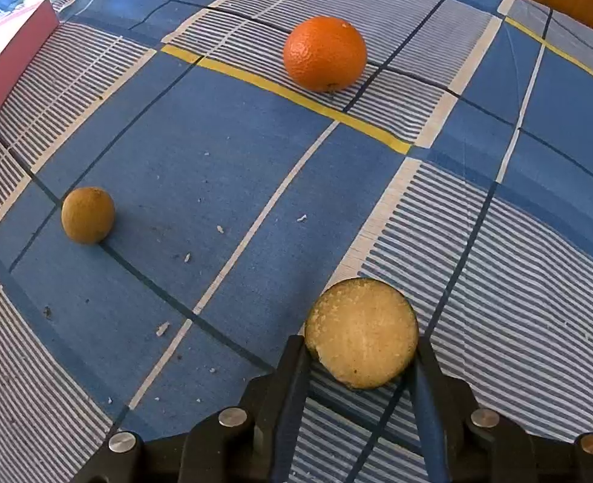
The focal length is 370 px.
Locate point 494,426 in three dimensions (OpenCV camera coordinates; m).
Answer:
(0.042, 0.042, 0.066)

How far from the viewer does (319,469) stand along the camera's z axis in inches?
4.09

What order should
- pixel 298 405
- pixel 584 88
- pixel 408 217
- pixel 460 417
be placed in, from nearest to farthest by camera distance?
pixel 460 417, pixel 298 405, pixel 408 217, pixel 584 88

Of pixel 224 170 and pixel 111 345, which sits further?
pixel 224 170

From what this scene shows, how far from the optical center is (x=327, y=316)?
106 mm

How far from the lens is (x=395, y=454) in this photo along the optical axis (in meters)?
0.104

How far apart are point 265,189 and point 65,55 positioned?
8.03 inches

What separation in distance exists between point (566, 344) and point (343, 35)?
16.1cm

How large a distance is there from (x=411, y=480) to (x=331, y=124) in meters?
0.148

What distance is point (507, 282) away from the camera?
12.6 centimetres

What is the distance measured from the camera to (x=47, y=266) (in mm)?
141

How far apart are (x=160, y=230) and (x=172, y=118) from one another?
2.46 inches

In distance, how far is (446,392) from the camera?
83 mm

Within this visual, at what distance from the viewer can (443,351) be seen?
4.65 inches

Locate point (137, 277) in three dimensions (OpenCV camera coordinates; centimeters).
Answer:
(-6.4, 1.4, 13.7)

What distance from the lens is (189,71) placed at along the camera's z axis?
18.7 centimetres

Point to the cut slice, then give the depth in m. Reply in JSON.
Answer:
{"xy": [360, 334], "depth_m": 0.101}

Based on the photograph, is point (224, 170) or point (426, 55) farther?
point (426, 55)

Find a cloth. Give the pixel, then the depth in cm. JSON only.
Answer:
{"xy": [546, 188], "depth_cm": 14.2}
